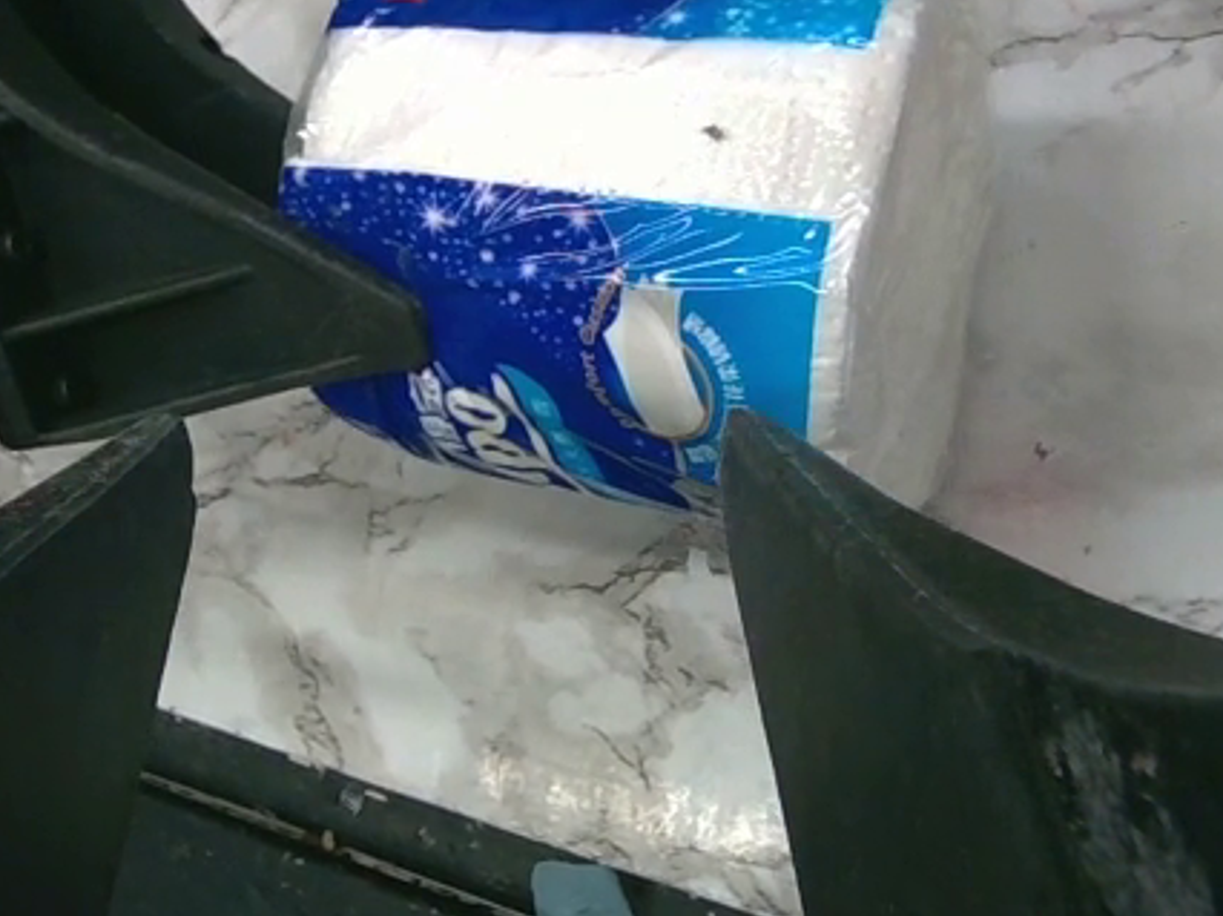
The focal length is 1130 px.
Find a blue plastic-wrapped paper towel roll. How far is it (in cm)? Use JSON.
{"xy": [673, 190], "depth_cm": 17.2}
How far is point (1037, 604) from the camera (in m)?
0.083
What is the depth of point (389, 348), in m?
0.200
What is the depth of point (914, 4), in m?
0.162
